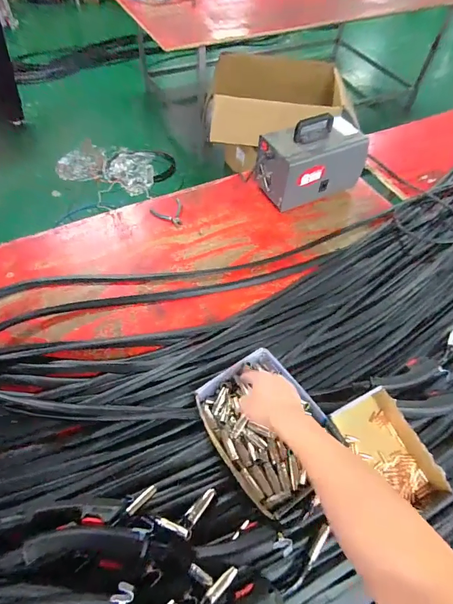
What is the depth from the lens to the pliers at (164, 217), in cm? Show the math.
Edge pixels: (149, 211), (182, 211)
True size parallel to the image plane: about 9.5 cm
Apparent size = 182 - 149 = 33 px
Focal length: about 360 px
Depth = focal length * true size / apparent size = 360 * 9.5 / 33 = 103.6 cm
